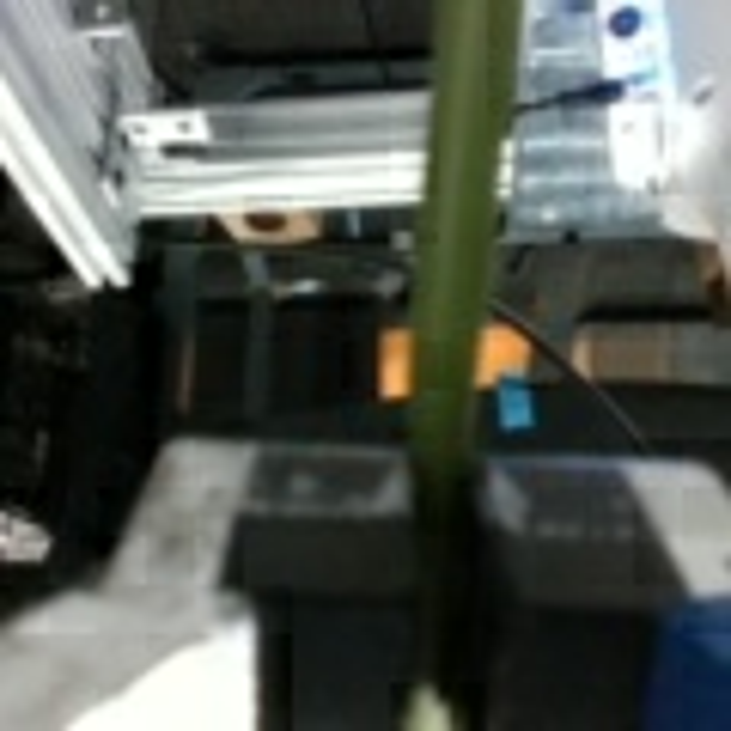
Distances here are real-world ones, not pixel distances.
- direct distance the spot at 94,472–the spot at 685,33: 85 cm
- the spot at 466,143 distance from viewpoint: 6 cm
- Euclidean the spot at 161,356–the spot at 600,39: 84 cm
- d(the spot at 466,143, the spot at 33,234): 207 cm
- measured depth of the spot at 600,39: 46 cm
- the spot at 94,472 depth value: 106 cm
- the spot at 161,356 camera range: 118 cm
